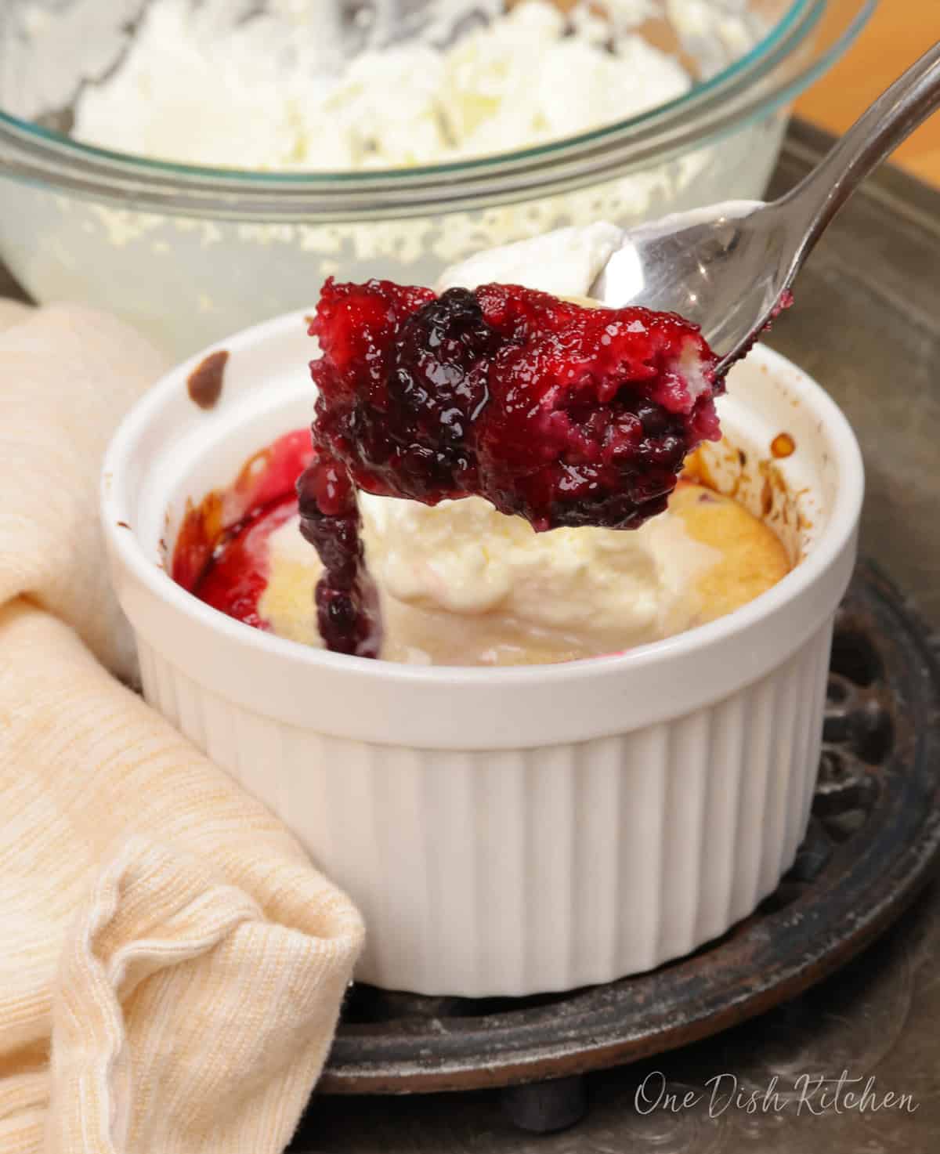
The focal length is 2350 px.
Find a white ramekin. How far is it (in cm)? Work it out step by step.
Pixel: (507, 753)
Endpoints: (126, 609), (812, 787)
Size in the image = sqrt((812 - 126)^2 + (787 - 609)^2) = 709 px
Physical size: about 9.2 cm
Depth = focal length * physical size / size in the image = 2350 * 9.2 / 709 = 30.5 cm
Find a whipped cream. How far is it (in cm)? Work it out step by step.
Pixel: (500, 584)
Endpoints: (269, 577), (695, 587)
Size in the image = sqrt((695 - 269)^2 + (587 - 577)^2) = 426 px
Physical size: about 5.7 cm
Depth = focal length * physical size / size in the image = 2350 * 5.7 / 426 = 31.4 cm
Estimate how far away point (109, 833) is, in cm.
30.5
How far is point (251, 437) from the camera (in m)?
0.352
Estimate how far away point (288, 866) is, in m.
0.298
